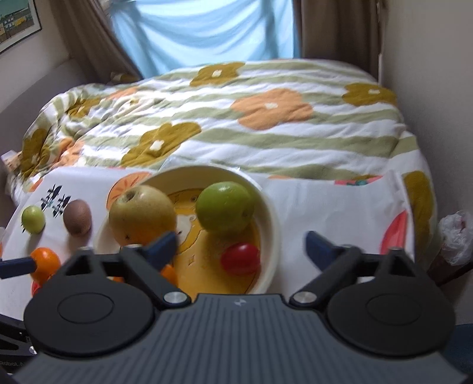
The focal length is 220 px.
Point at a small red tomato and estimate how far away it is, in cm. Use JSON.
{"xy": [241, 258], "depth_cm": 17.7}
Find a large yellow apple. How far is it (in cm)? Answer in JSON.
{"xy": [142, 214], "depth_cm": 18.6}
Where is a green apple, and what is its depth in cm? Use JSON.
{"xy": [224, 206], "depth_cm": 19.2}
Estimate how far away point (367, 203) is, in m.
0.213
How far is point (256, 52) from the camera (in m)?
1.285
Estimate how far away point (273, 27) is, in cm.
114.3
